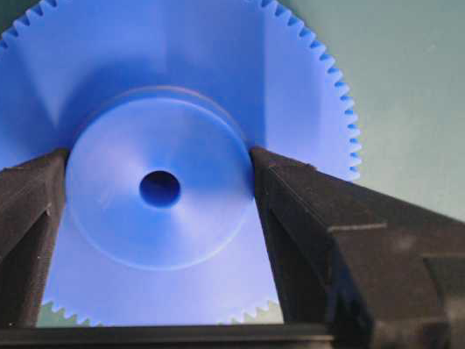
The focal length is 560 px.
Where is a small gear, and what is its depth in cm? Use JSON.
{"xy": [158, 190], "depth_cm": 16.8}
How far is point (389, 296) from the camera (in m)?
0.086
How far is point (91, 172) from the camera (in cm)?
16.0
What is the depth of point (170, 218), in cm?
16.3
